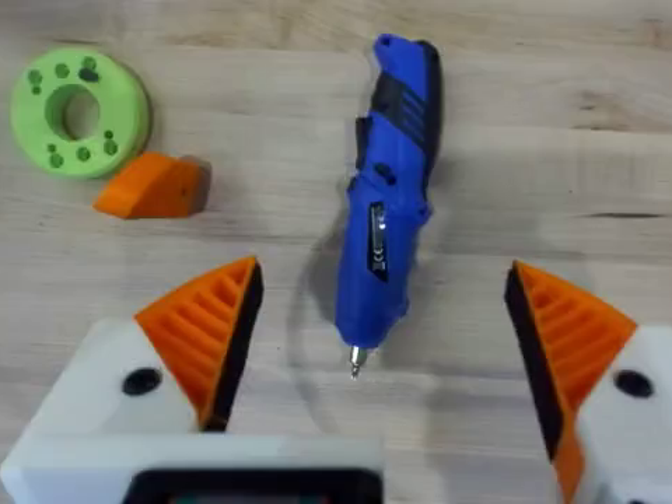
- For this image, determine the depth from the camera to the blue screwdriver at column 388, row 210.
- 32.1cm
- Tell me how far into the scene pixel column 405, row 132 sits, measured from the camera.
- 32.0cm
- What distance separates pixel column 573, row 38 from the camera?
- 34.0cm
